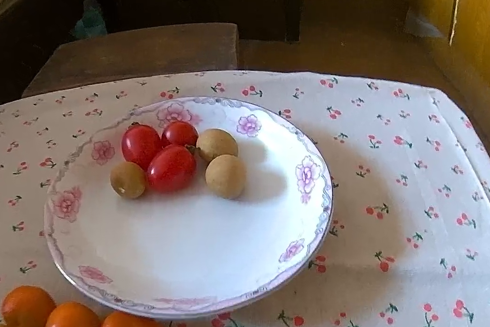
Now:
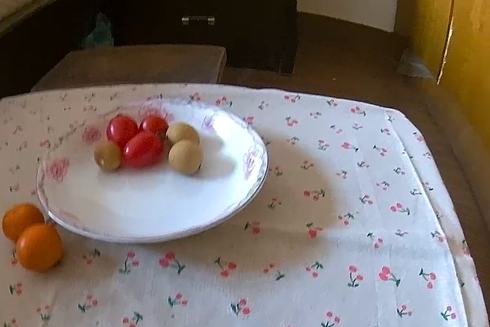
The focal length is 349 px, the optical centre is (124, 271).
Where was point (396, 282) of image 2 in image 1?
[469, 317]
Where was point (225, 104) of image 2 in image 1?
[255, 95]
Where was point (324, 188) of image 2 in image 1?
[386, 201]
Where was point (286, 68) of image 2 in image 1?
[292, 36]
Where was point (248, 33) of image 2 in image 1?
[249, 3]
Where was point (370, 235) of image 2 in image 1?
[443, 262]
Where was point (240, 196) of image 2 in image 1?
[304, 230]
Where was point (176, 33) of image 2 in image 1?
[171, 10]
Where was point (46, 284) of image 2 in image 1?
out of view
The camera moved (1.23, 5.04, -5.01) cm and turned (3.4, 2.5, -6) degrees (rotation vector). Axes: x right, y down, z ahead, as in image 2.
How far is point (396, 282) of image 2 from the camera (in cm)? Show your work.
Same point in image 1: (469, 317)
Lens distortion: too large to triangulate
Depth by eye: about 18.8 cm
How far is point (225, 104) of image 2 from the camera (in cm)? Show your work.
Same point in image 1: (255, 95)
Lens distortion: too large to triangulate
Depth by eye: about 33.7 cm
